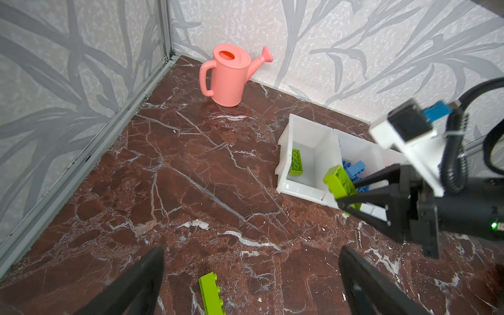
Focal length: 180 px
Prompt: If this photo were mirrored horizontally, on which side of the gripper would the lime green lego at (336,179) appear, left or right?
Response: Left.

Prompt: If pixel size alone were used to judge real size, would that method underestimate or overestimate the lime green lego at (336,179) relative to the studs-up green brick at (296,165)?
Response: Overestimate.

